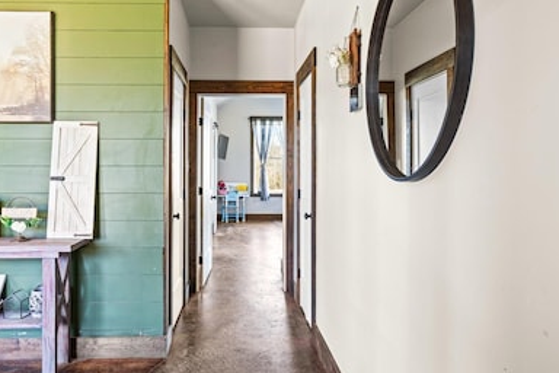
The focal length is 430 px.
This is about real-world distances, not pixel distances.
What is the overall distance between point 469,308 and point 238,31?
3.98 m

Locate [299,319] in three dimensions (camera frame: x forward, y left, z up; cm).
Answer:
(383, -15, -113)

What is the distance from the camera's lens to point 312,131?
11.3 ft

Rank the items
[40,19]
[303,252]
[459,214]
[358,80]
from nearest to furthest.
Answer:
1. [459,214]
2. [358,80]
3. [40,19]
4. [303,252]

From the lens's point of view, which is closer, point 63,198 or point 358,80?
point 358,80

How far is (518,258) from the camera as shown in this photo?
0.99 metres

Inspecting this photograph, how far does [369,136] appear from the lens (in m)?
1.98

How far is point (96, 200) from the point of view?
2964 mm

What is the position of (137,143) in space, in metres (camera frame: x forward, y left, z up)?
(3.00, 1.01, 0.31)

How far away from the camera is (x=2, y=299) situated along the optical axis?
2.89 meters

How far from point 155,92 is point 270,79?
183 cm

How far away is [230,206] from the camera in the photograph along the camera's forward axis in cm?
1015

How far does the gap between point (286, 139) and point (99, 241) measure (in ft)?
7.08

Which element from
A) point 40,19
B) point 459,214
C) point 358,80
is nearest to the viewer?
point 459,214

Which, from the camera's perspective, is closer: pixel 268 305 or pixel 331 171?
pixel 331 171

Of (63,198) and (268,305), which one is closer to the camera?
(63,198)

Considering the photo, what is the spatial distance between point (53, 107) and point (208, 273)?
2933 millimetres

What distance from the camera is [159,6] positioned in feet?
9.74

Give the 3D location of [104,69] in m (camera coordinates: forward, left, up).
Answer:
(2.93, 1.24, 0.83)

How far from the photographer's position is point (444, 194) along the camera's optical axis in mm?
1309

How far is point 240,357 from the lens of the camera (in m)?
3.09

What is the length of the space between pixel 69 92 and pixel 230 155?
764cm

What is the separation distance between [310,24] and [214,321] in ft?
8.59
